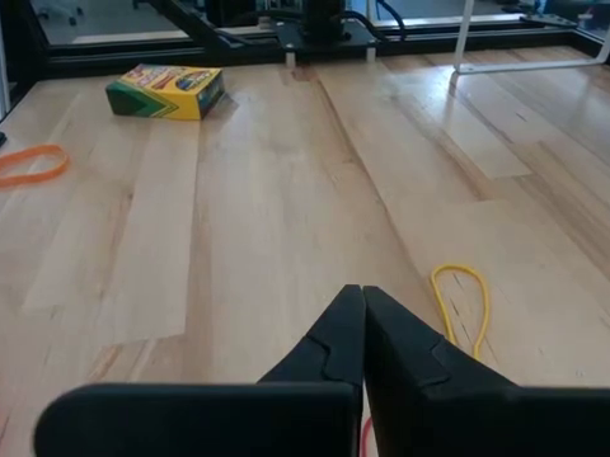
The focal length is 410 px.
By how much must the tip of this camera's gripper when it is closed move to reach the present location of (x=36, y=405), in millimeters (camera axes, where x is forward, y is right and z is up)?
(87, -141, -63)

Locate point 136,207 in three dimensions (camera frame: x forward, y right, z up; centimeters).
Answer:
(31.0, -12.4, 1.5)

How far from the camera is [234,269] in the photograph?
25.8cm

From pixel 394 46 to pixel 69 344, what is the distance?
20.44 inches

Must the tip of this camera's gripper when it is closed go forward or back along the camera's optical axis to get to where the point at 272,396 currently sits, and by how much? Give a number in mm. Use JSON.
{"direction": "back", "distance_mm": 73}

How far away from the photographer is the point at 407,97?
1.485 feet

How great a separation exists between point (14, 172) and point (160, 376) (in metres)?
0.257

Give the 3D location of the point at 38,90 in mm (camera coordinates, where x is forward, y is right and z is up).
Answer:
(488, -306, 159)

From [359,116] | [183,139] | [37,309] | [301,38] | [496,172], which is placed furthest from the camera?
[301,38]

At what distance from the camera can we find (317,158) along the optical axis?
357 mm

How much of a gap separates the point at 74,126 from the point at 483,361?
41.9 cm

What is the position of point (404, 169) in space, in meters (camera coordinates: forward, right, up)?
(0.339, 0.084, 0.049)

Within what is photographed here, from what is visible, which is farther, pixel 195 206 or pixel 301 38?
pixel 301 38

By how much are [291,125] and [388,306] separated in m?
0.341

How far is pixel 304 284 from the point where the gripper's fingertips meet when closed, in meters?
0.139

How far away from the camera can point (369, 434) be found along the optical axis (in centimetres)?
17.6

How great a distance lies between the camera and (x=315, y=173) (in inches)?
13.37

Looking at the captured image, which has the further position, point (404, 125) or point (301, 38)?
point (301, 38)

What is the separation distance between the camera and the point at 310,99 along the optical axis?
0.452 m

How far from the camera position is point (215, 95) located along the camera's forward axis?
1.441ft

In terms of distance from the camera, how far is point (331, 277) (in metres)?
0.250

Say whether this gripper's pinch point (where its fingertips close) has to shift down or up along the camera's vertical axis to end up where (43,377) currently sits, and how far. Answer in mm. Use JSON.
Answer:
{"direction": "down", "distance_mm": 54}

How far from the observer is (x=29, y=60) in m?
0.504

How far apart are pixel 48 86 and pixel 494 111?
1.668 ft

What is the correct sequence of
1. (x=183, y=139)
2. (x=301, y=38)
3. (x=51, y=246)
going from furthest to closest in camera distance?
(x=301, y=38) → (x=183, y=139) → (x=51, y=246)

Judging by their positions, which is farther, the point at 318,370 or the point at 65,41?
the point at 65,41

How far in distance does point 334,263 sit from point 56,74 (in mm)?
464
